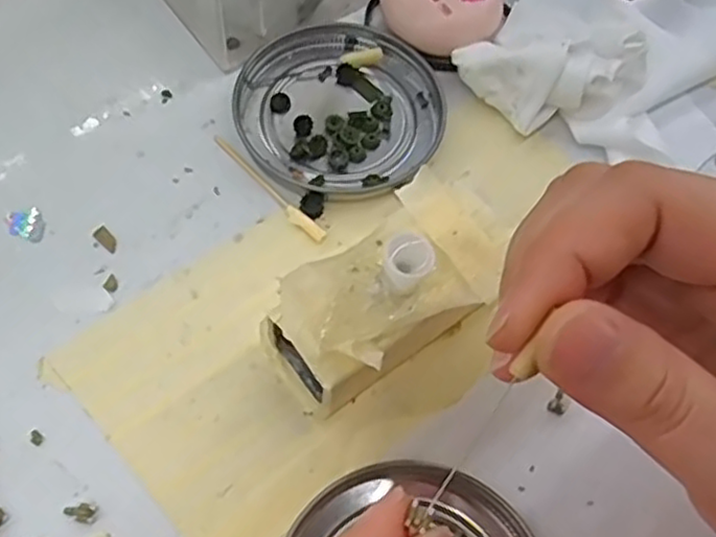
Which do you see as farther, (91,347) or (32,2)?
(32,2)

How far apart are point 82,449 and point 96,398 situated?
0.054 ft

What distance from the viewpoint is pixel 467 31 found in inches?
11.36

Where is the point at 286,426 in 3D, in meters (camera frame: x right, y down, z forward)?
(-0.023, 0.050, 0.232)

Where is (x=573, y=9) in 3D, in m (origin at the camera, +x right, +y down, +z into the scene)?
(0.087, -0.104, 0.297)

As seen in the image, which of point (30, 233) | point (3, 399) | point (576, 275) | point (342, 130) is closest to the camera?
point (576, 275)

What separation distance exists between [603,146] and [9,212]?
0.223 metres

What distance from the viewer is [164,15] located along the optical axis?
303 millimetres

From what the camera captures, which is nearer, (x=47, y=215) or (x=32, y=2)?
(x=47, y=215)

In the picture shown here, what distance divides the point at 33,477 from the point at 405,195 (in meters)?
0.143

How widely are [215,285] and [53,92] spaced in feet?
0.349

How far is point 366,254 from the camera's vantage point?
225 mm

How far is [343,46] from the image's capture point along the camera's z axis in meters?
0.302

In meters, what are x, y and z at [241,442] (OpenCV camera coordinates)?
(-0.036, 0.055, 0.228)

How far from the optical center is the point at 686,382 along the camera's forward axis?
143 millimetres

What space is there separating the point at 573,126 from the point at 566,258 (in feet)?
0.532

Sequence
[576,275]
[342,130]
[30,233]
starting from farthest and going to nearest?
[342,130]
[30,233]
[576,275]

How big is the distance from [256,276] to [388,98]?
0.302 feet

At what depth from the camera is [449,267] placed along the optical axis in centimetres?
22.4

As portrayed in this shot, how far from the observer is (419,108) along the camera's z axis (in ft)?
0.957

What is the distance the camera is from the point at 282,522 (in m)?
0.217

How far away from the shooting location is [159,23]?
0.985 ft

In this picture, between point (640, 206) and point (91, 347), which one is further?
point (91, 347)
